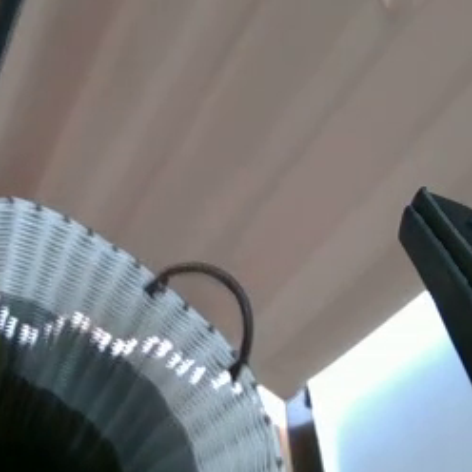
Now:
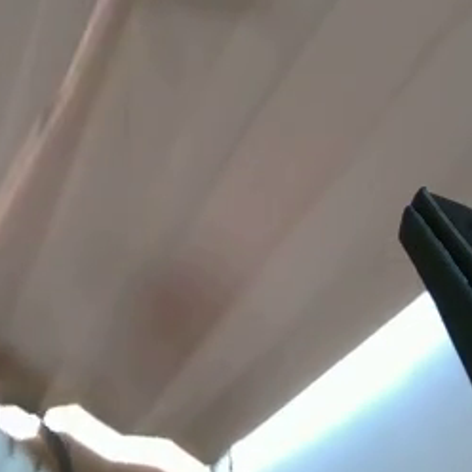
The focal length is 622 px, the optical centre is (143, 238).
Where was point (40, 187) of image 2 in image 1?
[199, 80]
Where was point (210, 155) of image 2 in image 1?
[363, 51]
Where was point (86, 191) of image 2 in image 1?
[241, 86]
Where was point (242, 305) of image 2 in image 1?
[352, 218]
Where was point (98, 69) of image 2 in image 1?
out of view
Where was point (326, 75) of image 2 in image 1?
out of view
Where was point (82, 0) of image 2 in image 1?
out of view
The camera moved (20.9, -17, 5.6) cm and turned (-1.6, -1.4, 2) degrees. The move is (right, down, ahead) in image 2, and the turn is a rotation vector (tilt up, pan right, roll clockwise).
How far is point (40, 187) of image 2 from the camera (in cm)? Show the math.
In image 1: (199, 80)
Lens distortion: small
Without the rotation = (199, 80) rotated by (1.6, 1.4, -2) degrees = (209, 59)
Parallax in x = 209 - 40 = 169 px
Pixels from centre = 209 - 143 = 66 px
Depth = (focal length * move right - pixels from centre * move ahead) / parallax = (622 * 20.9 - 66 * 5.6) / 169 = (12999.8 - 369.6) / 169 = 12630.2 / 169 = 74.7 cm
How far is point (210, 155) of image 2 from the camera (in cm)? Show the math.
In image 1: (363, 51)
Lens distortion: small
Without the rotation = (363, 51) rotated by (1.6, 1.4, -2) degrees = (375, 22)
Parallax in x = 375 - 210 = 165 px
Pixels from centre = 375 - 143 = 232 px
Depth = (focal length * move right - pixels from centre * move ahead) / parallax = (622 * 20.9 - 232 * 5.6) / 165 = (12999.8 - 1299.2) / 165 = 11700.6 / 165 = 70.9 cm
